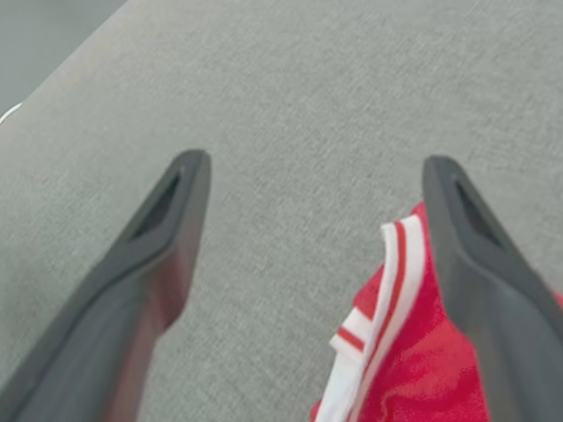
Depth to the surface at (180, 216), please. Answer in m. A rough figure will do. about 0.09 metres
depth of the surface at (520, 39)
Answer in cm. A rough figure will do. about 28 centimetres
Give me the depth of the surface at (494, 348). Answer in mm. about 77 millimetres
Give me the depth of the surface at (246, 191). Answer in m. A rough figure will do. about 0.30 metres
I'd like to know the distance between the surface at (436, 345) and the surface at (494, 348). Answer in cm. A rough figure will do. about 11 centimetres
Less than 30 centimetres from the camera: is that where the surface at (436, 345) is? yes
